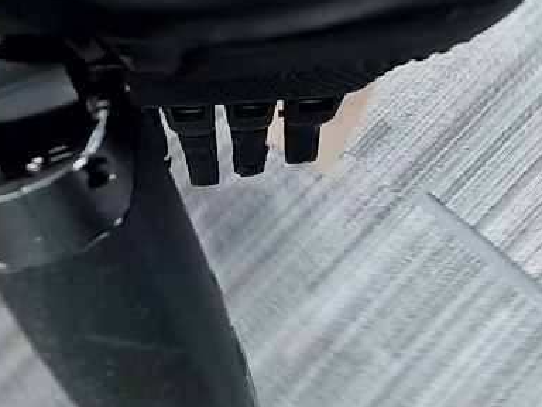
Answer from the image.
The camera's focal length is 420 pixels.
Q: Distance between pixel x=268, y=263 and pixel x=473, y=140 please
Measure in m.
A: roughly 0.312 m
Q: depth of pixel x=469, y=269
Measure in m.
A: Looks like 0.579 m.
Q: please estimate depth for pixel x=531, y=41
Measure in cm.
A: Its depth is about 62.8 cm.
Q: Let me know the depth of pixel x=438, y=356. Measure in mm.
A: 559 mm.
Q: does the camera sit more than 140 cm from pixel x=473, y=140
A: no
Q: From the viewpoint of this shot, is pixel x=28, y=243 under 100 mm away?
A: yes
